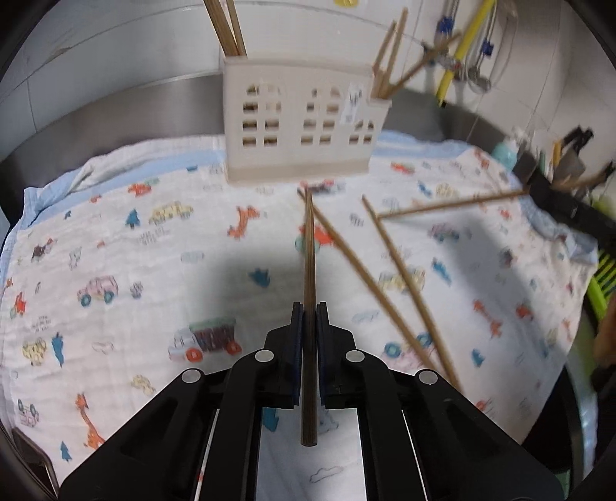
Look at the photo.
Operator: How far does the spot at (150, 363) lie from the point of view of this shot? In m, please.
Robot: 0.124 m, roughly.
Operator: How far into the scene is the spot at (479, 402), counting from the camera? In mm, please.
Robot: Roughly 133 mm.
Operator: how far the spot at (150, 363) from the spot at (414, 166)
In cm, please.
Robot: 43.5 cm
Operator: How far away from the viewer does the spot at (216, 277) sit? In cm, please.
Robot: 17.9 cm from the camera.
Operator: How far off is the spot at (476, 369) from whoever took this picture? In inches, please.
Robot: Its depth is about 6.1 in.
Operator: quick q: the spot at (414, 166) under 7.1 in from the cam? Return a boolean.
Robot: false
